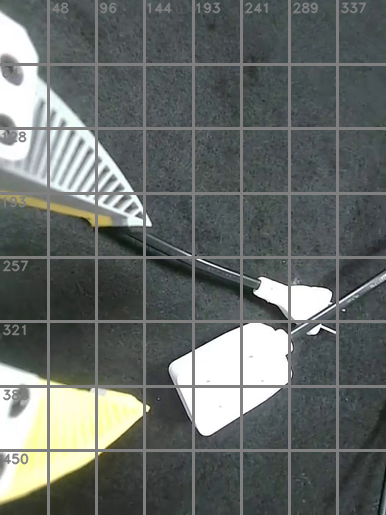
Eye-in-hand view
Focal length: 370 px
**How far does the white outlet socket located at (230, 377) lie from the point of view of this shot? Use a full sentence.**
The depth of the white outlet socket located at (230, 377) is 153 millimeters.

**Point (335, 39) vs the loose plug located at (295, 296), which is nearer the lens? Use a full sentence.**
In the comparison between point (335, 39) and the loose plug located at (295, 296), the closer to the camera is the loose plug located at (295, 296).

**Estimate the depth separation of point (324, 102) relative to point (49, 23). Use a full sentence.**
Behind point (49, 23), at a greater camera distance, sits point (324, 102), by 47 millimeters.

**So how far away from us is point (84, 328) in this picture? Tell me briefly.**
Point (84, 328) appears at a camera distance of 154 millimeters.

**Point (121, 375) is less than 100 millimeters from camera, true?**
no

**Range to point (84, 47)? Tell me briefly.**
Along the camera's viewing axis, point (84, 47) is 162 millimeters out.

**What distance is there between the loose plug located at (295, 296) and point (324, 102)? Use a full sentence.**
Measured in 3D, the distance from the loose plug located at (295, 296) to point (324, 102) is 111 millimeters.

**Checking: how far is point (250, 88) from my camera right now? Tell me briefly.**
The camera is separated from point (250, 88) by 189 millimeters.

